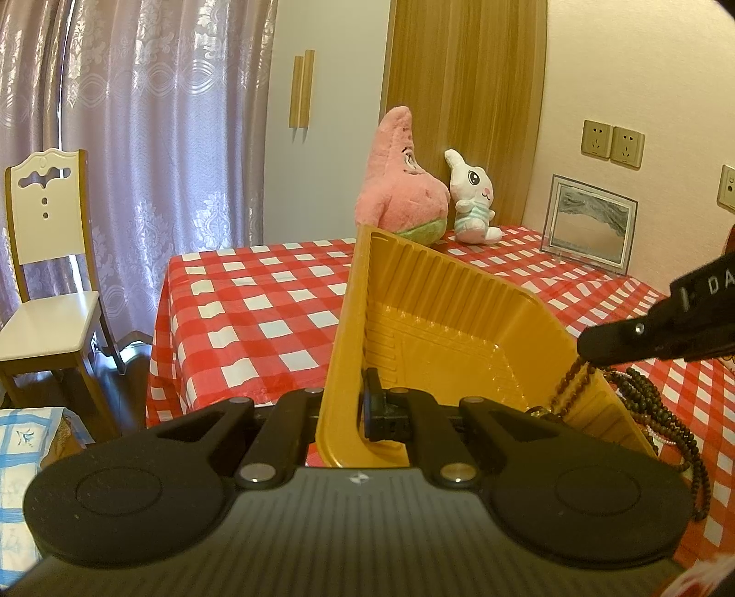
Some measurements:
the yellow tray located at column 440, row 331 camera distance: 13.0 inches
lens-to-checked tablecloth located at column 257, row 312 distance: 13.7 inches
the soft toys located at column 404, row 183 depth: 19.4 inches
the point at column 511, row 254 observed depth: 24.9 inches
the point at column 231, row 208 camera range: 49.6 inches
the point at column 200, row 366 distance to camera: 10.4 inches
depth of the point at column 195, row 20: 33.5 inches
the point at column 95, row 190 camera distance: 36.9 inches
